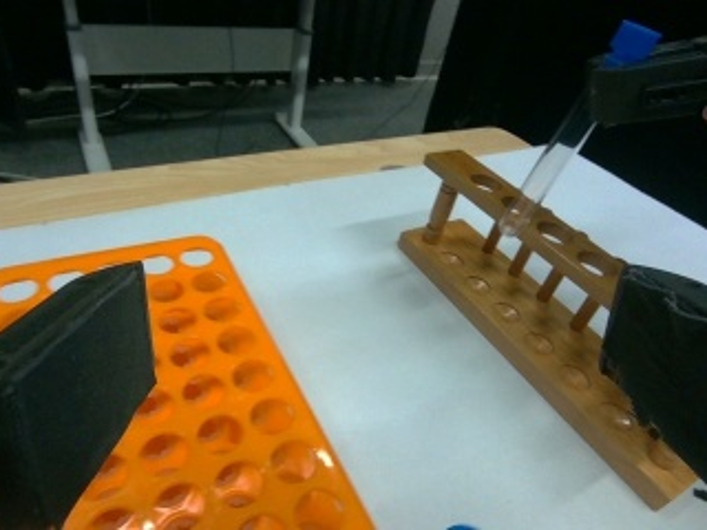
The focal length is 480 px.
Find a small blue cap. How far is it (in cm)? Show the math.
Location: (635, 38)
Edges: (613, 37), (645, 57)
Apparent span = √((645 − 613)² + (57 − 37)²) = 38 px
Physical span ≈ 1.6 cm
Distance = focal length × physical span / apparent span = 480 × 1.6 / 38 = 20.2 cm
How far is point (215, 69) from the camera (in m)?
1.690
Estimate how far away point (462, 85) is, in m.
1.494
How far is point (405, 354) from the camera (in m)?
0.309
